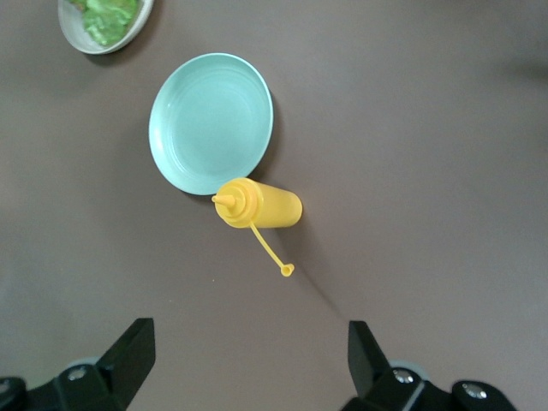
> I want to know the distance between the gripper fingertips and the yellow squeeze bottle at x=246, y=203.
About 14.6 cm from the yellow squeeze bottle at x=246, y=203.
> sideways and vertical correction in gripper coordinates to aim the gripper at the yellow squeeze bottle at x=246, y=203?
To line the gripper up with the yellow squeeze bottle at x=246, y=203 in its own frame, it should move 1.4 cm to the left and 4.7 cm up.
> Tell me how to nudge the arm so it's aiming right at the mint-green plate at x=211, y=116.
Needs 7.9 cm to the left and 15.4 cm up to point at the mint-green plate at x=211, y=116.
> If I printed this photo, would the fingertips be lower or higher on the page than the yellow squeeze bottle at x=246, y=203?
The fingertips are lower in the photo.
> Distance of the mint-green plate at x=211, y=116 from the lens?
I'd estimate 48.1 cm.
